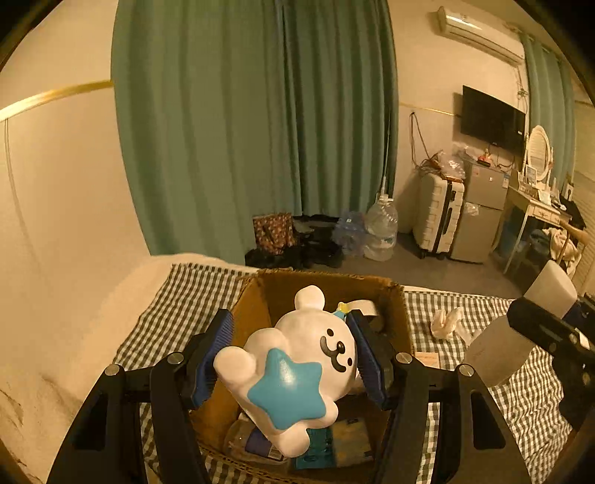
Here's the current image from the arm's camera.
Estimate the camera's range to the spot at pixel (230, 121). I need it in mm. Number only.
1019
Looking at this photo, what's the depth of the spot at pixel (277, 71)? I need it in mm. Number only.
1365
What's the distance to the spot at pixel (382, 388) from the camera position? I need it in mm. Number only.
62
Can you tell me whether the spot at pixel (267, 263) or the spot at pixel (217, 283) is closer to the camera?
spot at pixel (217, 283)
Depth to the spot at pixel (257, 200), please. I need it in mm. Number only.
1550
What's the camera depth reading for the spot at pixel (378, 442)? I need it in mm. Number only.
210
